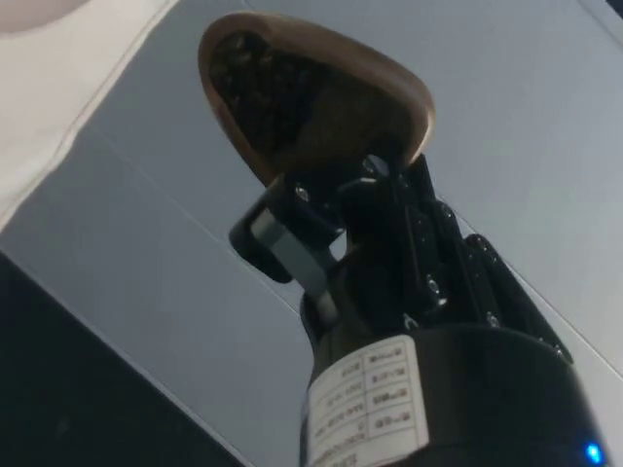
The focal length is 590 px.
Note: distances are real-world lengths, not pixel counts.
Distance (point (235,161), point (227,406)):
0.64m
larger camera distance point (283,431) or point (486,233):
point (283,431)
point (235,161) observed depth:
1.23m
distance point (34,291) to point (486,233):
1.07m
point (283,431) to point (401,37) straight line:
0.97m
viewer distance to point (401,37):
1.11m
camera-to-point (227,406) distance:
1.49m
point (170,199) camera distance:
1.30m
